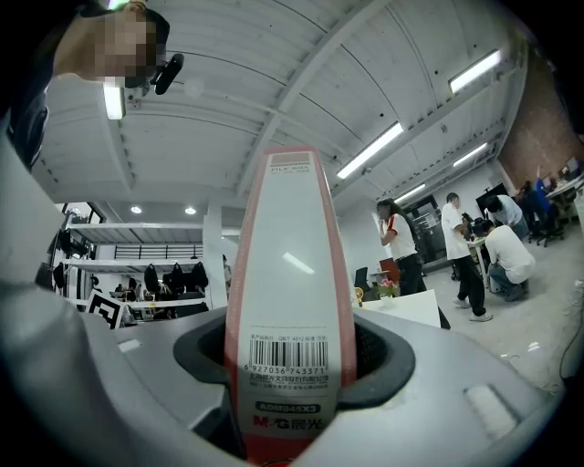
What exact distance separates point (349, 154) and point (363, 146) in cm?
49.1

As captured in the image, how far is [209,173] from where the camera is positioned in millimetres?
2000

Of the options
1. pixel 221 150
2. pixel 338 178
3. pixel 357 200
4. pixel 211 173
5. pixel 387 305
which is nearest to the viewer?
pixel 387 305

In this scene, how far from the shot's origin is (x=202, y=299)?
1244 mm

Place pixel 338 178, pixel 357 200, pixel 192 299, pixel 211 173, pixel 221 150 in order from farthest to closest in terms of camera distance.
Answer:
pixel 357 200 > pixel 338 178 > pixel 211 173 > pixel 221 150 > pixel 192 299

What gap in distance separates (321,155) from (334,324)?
8.435 feet

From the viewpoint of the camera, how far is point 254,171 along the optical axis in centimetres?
215.7

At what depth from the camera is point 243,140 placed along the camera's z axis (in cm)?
164.2

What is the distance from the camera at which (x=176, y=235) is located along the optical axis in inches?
61.42

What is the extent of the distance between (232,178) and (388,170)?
3.407 meters

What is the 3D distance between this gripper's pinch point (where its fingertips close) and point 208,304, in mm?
1617

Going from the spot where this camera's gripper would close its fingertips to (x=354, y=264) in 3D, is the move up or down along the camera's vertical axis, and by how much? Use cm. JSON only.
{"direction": "down", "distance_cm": 76.6}

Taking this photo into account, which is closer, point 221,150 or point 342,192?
point 221,150

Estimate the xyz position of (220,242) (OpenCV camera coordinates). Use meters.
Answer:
(-1.126, 0.087, 2.054)

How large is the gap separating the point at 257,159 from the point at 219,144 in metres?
0.588

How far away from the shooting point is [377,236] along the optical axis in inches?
132.67

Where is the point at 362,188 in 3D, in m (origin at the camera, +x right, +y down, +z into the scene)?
(1.876, -1.273, 3.292)

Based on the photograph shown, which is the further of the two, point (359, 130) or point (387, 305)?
point (359, 130)

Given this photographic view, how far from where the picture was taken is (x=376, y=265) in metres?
3.339

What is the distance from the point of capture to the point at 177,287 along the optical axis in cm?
113.0

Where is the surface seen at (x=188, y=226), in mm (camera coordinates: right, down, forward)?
(-1231, -120, 1431)

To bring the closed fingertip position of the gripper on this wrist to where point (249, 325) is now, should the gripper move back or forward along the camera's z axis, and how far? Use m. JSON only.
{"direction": "back", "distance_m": 0.038}

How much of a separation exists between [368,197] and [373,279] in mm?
2390

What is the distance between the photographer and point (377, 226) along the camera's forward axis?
3401 mm

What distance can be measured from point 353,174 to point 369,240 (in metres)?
1.879

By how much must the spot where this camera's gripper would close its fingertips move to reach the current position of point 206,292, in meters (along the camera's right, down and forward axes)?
(-0.911, 0.552, 1.200)
